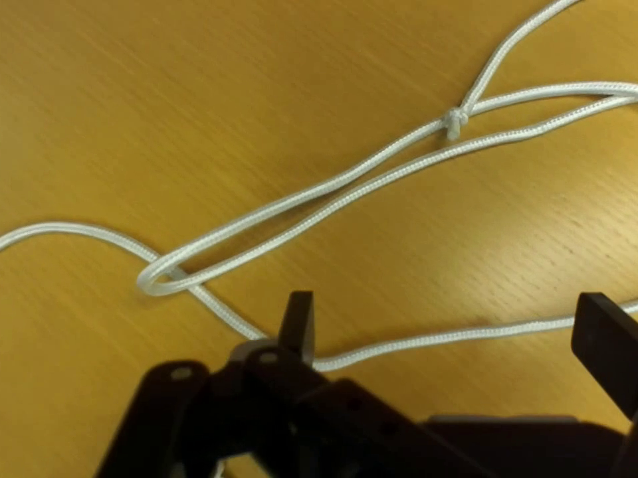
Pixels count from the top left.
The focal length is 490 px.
Q: Which is further off, the point at (50, 132) or the point at (563, 408)?
A: Looks like the point at (50, 132).
Q: What's the z-distance of the point at (246, 459) from the camera? No need to be exact.
A: Roughly 250 mm from the viewpoint.
Q: For this image, determine the depth of the point at (116, 358). No need to be exact.
A: Roughly 270 mm.
Q: What is the true 3D distance from the point at (330, 79) to the point at (563, 408)? No need to be exact.
A: It comes to 210 mm.
Q: 700 mm: is the point at (330, 79) farther than that from the camera? (yes/no)
A: No
